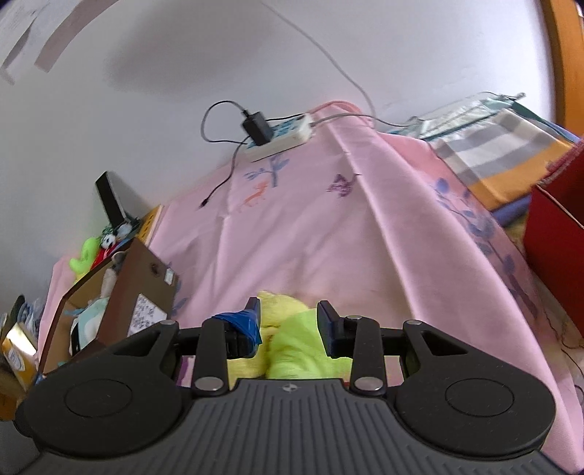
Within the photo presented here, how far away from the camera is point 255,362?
0.202m

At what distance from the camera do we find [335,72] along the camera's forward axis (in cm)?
57.1

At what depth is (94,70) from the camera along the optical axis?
0.453 metres

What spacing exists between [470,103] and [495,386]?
0.782 metres

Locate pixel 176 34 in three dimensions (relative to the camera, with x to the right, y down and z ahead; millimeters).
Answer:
(-266, -469, 456)

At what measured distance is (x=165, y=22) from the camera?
16.85 inches

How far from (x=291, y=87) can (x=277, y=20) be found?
0.176 meters

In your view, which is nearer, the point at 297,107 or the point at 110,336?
the point at 110,336

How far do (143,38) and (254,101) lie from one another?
0.337 m

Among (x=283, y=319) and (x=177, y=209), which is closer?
(x=283, y=319)

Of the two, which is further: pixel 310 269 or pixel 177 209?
pixel 177 209

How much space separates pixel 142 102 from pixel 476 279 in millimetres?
743

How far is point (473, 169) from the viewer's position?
38.4 cm

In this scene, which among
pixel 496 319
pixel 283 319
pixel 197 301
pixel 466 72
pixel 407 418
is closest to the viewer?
pixel 407 418

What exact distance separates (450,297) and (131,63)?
0.759 meters

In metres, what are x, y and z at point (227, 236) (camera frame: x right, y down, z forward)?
(-0.107, -0.001, 0.444)

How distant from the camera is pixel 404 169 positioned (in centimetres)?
34.1

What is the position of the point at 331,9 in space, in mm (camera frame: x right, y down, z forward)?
(93, -532, 461)

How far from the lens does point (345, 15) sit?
47.3 cm

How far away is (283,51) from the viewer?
0.526m

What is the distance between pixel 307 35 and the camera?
504mm

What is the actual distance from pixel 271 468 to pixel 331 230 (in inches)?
12.06

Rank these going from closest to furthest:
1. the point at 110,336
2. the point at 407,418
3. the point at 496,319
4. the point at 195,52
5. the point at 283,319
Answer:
the point at 407,418, the point at 496,319, the point at 283,319, the point at 110,336, the point at 195,52
